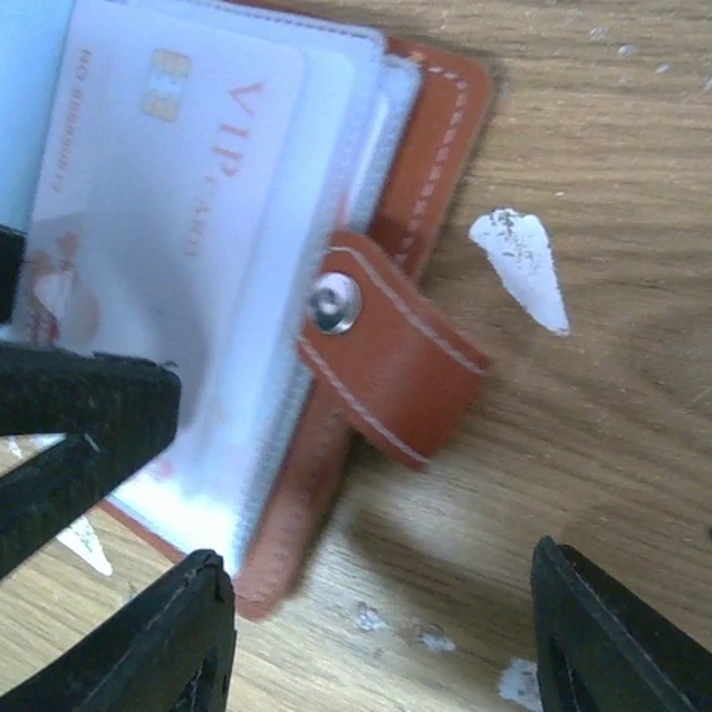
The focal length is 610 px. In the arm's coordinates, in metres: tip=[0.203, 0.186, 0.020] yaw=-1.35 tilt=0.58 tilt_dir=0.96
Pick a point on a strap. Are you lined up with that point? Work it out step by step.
Strap: pixel (403, 375)
Where the gripper would land: (411, 557)
Offset right in the image ≈ 0.004 m
Offset up in the image ≈ 0.033 m
Image right, in the arm's axes = (cos(yaw), sin(yaw)) = (cos(-1.35), sin(-1.35)) = (0.219, -0.976)
Image up, in the arm's axes = (-sin(yaw), cos(yaw)) = (0.976, 0.219)
Move = offset right * image right + offset up * image up = 0.004 * (0.219, -0.976) + 0.033 * (0.976, 0.219) = (0.033, 0.003) m
Target = tip + move = (0.203, 0.186) + (0.033, 0.003) = (0.236, 0.189) m
Length of the move = sqrt(0.033^2 + 0.003^2) = 0.033 m
Lined up (within 0.02 m)? 0.033 >= 0.02, so no
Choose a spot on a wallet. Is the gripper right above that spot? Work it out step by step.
Wallet: pixel (251, 163)
Where the gripper would land: (411, 557)
Offset right in the image ≈ -0.022 m
Offset up in the image ≈ 0.067 m
Image right, in the arm's axes = (cos(yaw), sin(yaw)) = (cos(-1.35), sin(-1.35)) = (0.219, -0.976)
Image up, in the arm's axes = (-sin(yaw), cos(yaw)) = (0.976, 0.219)
Move = offset right * image right + offset up * image up = -0.022 * (0.219, -0.976) + 0.067 * (0.976, 0.219) = (0.061, 0.036) m
Target = tip + move = (0.203, 0.186) + (0.061, 0.036) = (0.264, 0.222) m
Length of the move = sqrt(0.061^2 + 0.036^2) = 0.071 m
Lined up (within 0.02 m)? 0.071 >= 0.02, so no
